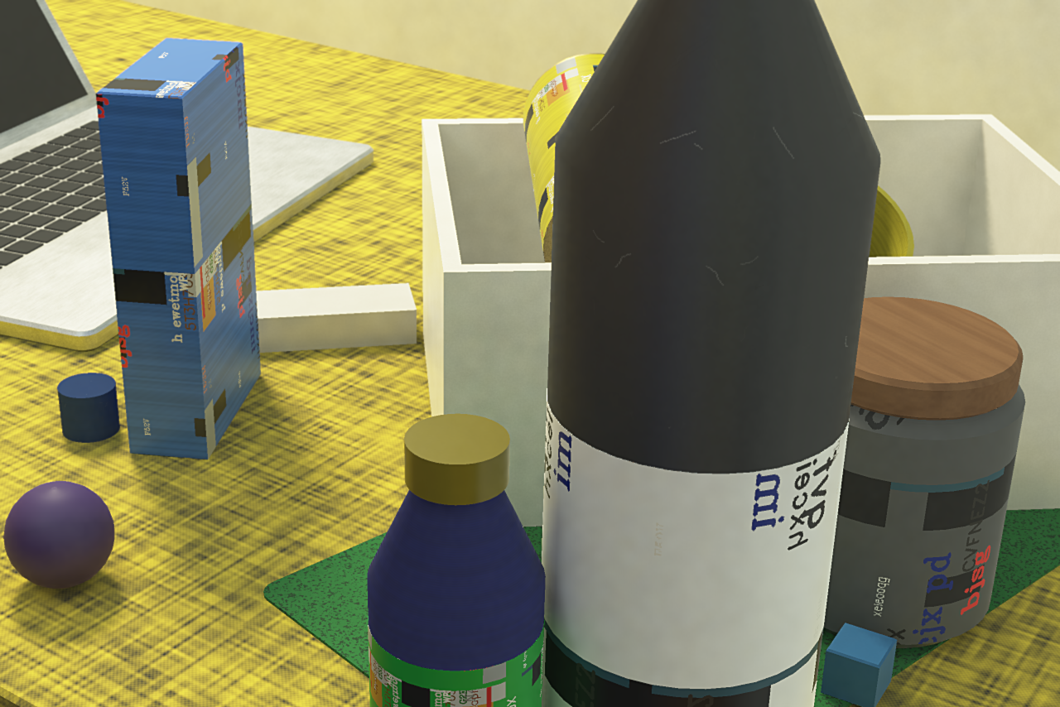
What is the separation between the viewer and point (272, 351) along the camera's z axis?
853 millimetres

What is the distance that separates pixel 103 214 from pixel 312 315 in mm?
217

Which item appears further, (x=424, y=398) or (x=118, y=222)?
(x=424, y=398)

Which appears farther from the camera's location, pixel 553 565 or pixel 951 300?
pixel 951 300

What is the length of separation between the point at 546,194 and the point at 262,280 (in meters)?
0.292

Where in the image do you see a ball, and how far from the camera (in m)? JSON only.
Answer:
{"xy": [59, 535], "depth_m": 0.628}

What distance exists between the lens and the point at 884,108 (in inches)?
44.43

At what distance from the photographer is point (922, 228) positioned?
0.871 m

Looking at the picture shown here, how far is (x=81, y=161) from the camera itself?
1079 mm

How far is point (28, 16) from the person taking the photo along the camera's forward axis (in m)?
1.160

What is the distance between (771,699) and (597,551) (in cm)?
7.1

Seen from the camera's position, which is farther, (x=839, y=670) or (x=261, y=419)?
(x=261, y=419)

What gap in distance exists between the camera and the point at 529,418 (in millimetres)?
678

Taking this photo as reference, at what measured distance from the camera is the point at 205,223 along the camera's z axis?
717mm

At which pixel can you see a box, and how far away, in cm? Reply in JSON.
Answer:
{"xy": [181, 242], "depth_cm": 70.2}

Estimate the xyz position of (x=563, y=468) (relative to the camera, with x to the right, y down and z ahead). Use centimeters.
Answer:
(1.0, 3.3, 46.1)

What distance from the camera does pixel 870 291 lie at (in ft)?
2.193

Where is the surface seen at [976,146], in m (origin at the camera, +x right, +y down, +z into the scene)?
(0.235, -0.109, 0.854)

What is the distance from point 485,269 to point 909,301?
0.169 metres
